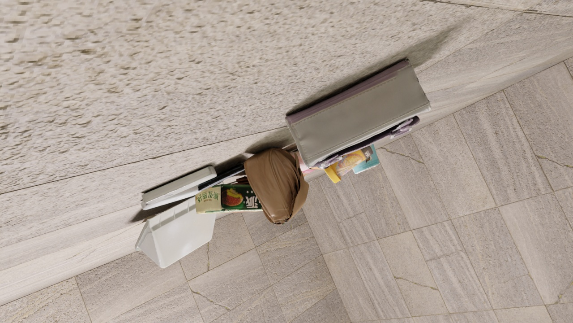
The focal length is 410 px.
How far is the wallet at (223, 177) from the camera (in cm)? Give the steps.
Endpoints: (197, 189), (244, 166)
Real span ~ 10.5 cm
Span in the image = sqrt((244 - 197)**2 + (189 - 166)**2) = 52 px
Distance = focal length * real span / span in the image = 410 * 10.5 / 52 = 82.8 cm
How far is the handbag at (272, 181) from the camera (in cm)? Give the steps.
Endpoints: (264, 150), (291, 218)
Real span ~ 14.9 cm
Span in the image = sqrt((291 - 264)**2 + (218 - 150)**2) = 73 px
Distance = focal length * real span / span in the image = 410 * 14.9 / 73 = 83.7 cm
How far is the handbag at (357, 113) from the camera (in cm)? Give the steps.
Endpoints: (295, 143), (420, 83)
Real span ~ 21.8 cm
Span in the image = sqrt((420 - 295)**2 + (143 - 83)**2) = 139 px
Distance = focal length * real span / span in the image = 410 * 21.8 / 139 = 64.3 cm
